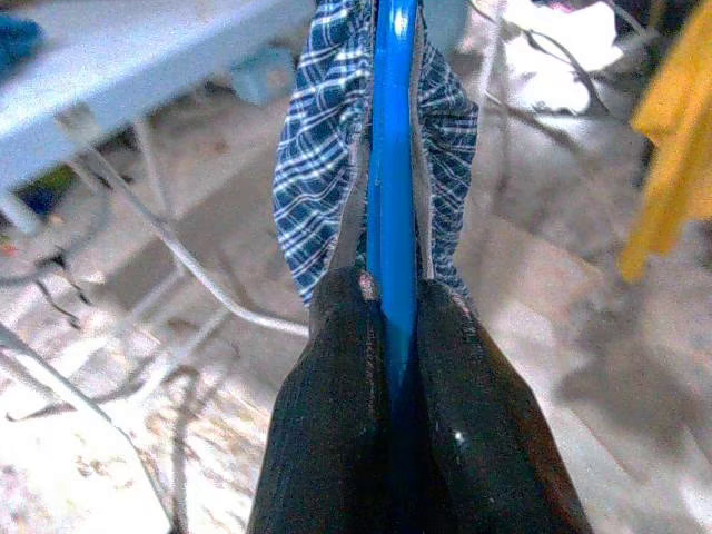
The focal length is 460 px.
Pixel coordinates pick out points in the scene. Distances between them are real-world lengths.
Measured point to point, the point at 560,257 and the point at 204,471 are 94 centimeters apart.
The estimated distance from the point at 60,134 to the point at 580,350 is 95 centimeters.
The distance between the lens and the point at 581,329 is 96 centimeters.
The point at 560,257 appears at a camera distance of 111 centimeters.
